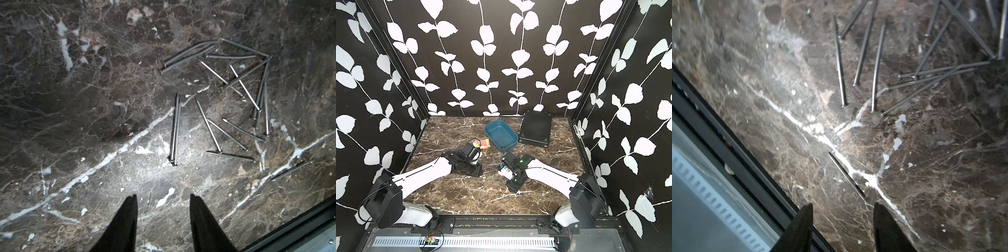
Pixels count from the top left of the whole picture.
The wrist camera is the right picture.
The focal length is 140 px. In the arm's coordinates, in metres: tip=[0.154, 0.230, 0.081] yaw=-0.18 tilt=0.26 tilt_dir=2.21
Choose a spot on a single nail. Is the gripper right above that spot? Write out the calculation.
Single nail: at (847, 176)
Spot straight below the gripper: (854, 158)
Gap right in the picture ≈ -0.008 m
Gap up in the picture ≈ -0.024 m
Picture right, in the arm's axes = (cos(yaw), sin(yaw)) = (cos(-0.18), sin(-0.18)) = (0.984, -0.179)
Picture up, in the arm's axes = (-sin(yaw), cos(yaw)) = (0.179, 0.984)
Move = gap right × picture right + gap up × picture up = -0.008 × (0.984, -0.179) + (-0.024) × (0.179, 0.984) = (-0.012, -0.022) m
Target = tip + move = (0.154, 0.230) + (-0.012, -0.022) = (0.142, 0.208) m
Length of the move = √((-0.012)² + (-0.022)²) = 0.025 m
Lined up (within 0.02 m)? 0.025 ≥ 0.02, so no
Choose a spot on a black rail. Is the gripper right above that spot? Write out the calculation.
Black rail: at (717, 135)
Spot straight below the gripper: (854, 158)
Gap right in the picture ≈ -0.182 m
Gap up in the picture ≈ 0.015 m
Picture right, in the arm's axes = (cos(yaw), sin(yaw)) = (cos(-0.18), sin(-0.18)) = (0.984, -0.179)
Picture up, in the arm's axes = (-sin(yaw), cos(yaw)) = (0.179, 0.984)
Move = gap right × picture right + gap up × picture up = -0.182 × (0.984, -0.179) + 0.015 × (0.179, 0.984) = (-0.176, 0.047) m
Target = tip + move = (0.154, 0.230) + (-0.176, 0.047) = (-0.022, 0.277) m
Length of the move = √((-0.176)² + 0.047²) = 0.182 m
Lined up (within 0.02 m)? 0.182 ≥ 0.02, so no
